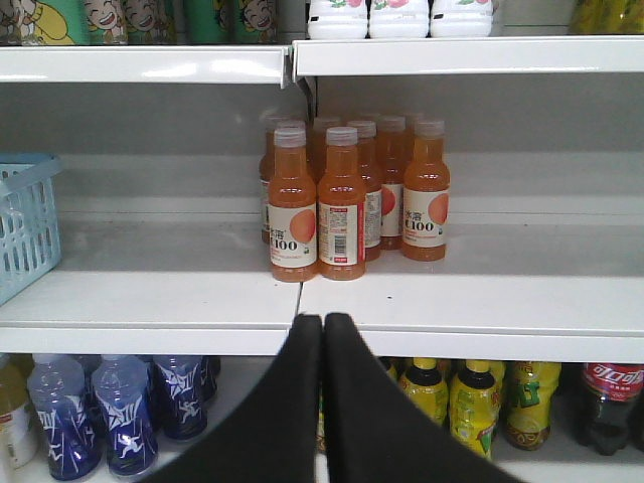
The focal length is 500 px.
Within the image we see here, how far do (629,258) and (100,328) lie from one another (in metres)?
0.707

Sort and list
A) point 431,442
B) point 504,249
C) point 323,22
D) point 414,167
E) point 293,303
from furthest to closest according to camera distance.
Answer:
point 504,249, point 414,167, point 293,303, point 323,22, point 431,442

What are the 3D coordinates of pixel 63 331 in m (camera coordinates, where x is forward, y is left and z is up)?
(0.561, 0.285, -0.117)

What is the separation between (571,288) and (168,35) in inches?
24.99

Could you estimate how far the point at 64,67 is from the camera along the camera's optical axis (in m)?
0.455

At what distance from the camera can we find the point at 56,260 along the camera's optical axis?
2.320 feet

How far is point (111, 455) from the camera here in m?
0.714

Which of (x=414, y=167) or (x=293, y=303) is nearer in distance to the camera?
(x=293, y=303)

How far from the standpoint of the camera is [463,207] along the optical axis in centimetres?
85.3

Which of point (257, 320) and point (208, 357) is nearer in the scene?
point (257, 320)

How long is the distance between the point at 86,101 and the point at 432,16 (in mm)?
586

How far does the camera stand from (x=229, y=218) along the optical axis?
876 millimetres

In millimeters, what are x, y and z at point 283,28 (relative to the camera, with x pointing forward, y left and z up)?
(774, 56, 307)

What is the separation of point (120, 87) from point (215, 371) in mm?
514

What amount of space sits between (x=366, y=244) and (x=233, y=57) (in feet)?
1.089

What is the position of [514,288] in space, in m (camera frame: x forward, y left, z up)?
(0.634, -0.247, -0.078)

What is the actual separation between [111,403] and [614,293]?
664 millimetres

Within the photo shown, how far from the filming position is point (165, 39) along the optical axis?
0.692m

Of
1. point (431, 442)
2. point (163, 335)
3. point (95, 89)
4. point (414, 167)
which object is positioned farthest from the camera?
point (95, 89)

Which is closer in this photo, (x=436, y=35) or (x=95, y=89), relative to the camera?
(x=436, y=35)

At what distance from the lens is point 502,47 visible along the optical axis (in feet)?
1.414

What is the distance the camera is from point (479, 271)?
2.229ft

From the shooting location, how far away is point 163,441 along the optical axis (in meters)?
0.785
